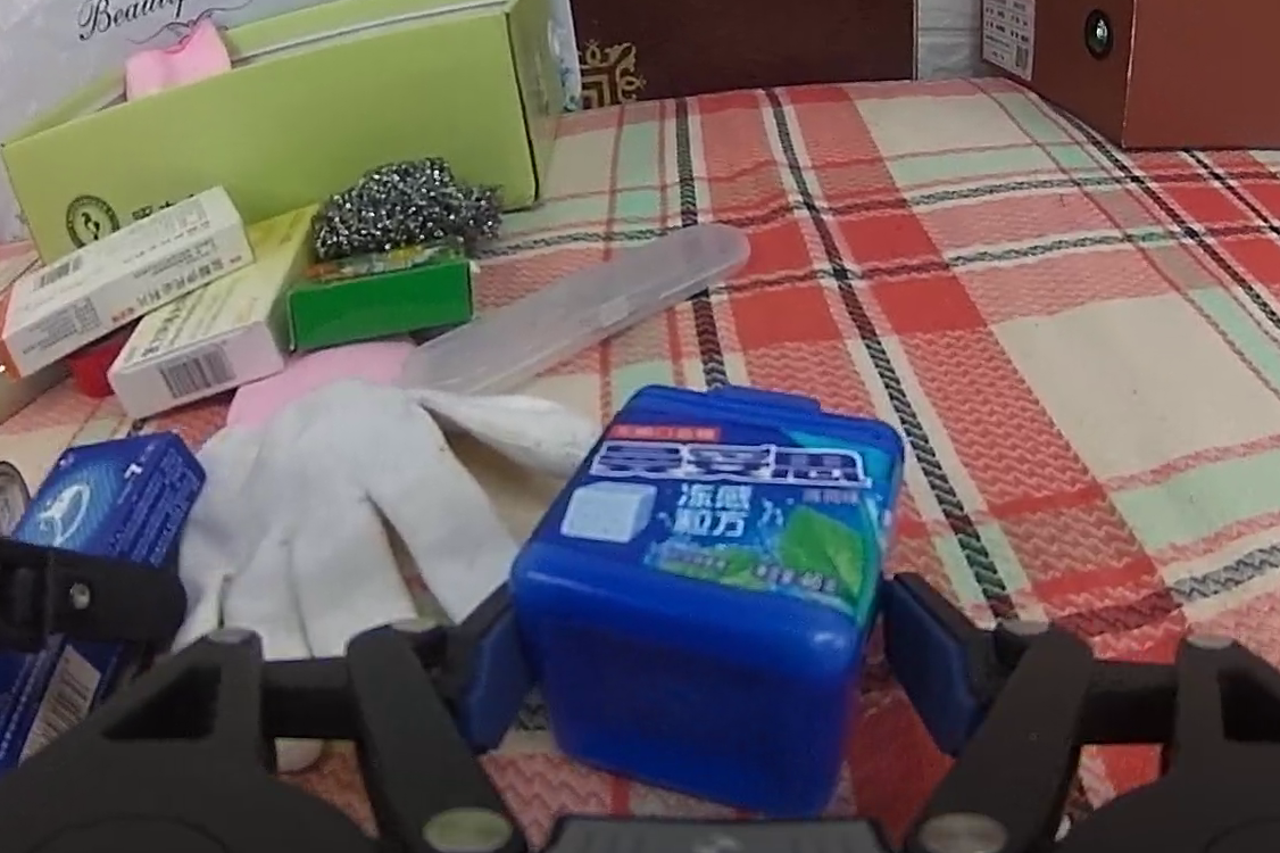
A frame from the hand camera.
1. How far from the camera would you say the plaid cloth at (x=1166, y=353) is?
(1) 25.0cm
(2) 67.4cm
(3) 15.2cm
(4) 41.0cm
1
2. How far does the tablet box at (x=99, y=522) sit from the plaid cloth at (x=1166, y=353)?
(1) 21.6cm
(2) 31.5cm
2
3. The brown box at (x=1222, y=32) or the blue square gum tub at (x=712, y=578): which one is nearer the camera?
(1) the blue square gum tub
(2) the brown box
1
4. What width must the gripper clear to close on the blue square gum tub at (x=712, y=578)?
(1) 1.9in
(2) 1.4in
1
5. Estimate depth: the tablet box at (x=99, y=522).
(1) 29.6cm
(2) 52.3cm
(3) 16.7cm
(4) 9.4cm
3
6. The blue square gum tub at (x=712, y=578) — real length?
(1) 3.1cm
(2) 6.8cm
2
